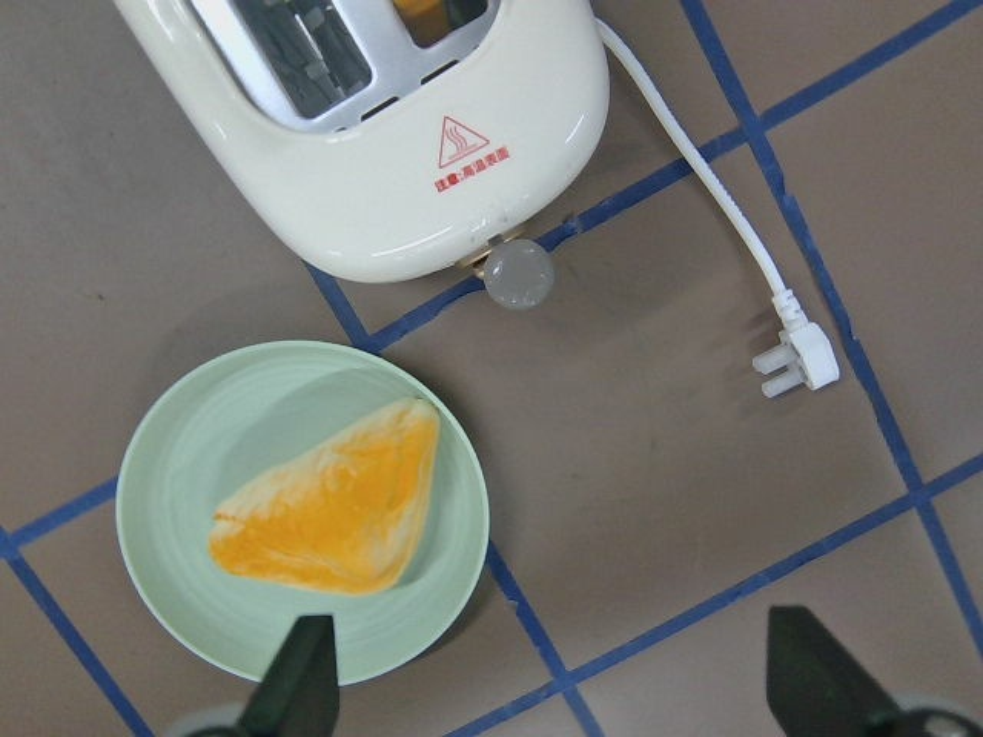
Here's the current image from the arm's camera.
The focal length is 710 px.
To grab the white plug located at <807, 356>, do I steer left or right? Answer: Right
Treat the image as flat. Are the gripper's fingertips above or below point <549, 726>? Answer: Above
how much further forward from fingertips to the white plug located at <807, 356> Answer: 22.2 centimeters
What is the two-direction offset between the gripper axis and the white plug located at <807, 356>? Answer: Right by 15.4 centimeters / up by 4.4 centimeters
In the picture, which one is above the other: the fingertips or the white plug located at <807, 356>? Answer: The white plug located at <807, 356>
